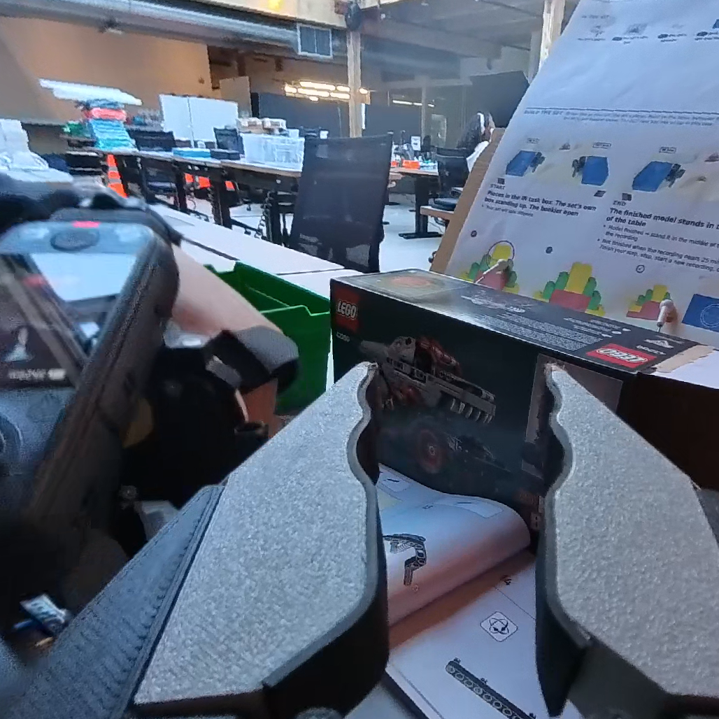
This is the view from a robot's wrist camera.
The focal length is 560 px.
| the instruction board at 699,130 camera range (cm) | 42.0 |
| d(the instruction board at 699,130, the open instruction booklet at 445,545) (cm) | 37.4 |
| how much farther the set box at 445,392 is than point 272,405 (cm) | 13.6 |
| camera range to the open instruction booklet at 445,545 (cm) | 31.2 |
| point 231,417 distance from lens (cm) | 19.7 |
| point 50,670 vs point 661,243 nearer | point 50,670 |
